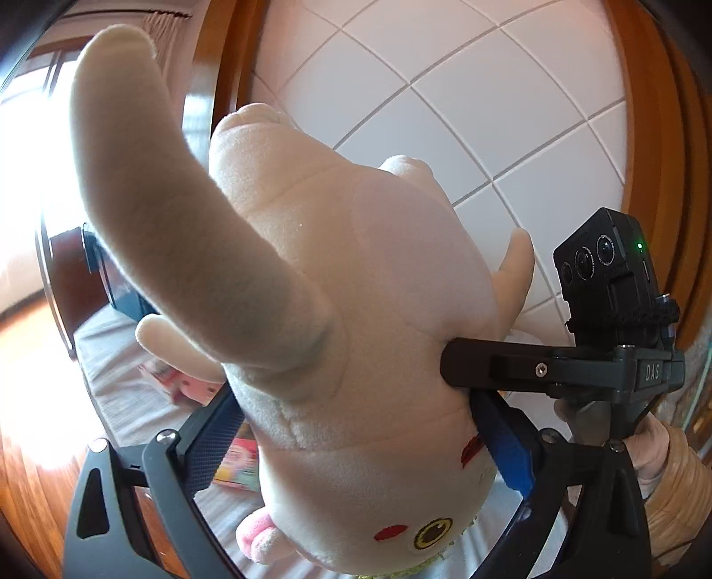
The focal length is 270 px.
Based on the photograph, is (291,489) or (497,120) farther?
(497,120)

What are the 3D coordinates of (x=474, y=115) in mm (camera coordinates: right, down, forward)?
(363, -570, 633)

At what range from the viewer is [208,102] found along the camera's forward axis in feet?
2.850

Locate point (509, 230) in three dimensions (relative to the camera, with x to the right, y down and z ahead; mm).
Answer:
(470, -220, 723)

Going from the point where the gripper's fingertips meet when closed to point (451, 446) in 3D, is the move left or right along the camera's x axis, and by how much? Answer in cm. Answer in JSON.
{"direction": "right", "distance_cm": 3.7}

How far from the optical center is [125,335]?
54.4 cm

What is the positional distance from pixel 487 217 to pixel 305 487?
0.848m

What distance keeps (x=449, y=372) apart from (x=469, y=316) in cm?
2.5

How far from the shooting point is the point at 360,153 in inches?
33.59

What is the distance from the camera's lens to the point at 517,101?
1.794ft

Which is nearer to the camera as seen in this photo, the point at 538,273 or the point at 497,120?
the point at 497,120

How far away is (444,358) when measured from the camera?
0.304 ft

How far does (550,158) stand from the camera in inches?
22.57

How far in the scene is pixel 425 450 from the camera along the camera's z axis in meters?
0.088

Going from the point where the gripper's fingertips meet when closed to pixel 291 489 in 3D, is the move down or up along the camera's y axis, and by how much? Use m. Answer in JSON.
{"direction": "down", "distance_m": 0.041}

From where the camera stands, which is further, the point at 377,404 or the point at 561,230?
the point at 561,230

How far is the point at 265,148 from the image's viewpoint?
0.308 feet

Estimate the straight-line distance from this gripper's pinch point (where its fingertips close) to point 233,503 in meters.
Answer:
0.326

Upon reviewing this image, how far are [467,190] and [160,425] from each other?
966mm

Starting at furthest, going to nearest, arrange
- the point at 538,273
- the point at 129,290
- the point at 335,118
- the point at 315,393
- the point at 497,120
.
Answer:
1. the point at 335,118
2. the point at 538,273
3. the point at 497,120
4. the point at 129,290
5. the point at 315,393

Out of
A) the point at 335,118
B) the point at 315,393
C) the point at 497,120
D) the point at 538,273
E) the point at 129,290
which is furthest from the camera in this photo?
the point at 335,118

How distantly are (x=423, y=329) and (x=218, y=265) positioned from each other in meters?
0.068

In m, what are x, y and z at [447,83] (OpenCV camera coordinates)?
(0.289, -0.691, 0.623)

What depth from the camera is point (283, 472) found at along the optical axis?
0.090 meters

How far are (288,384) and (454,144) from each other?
86.8 centimetres

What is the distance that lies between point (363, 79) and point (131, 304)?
1030mm

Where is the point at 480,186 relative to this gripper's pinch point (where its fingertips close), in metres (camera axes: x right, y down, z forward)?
(0.380, -0.386, 0.588)
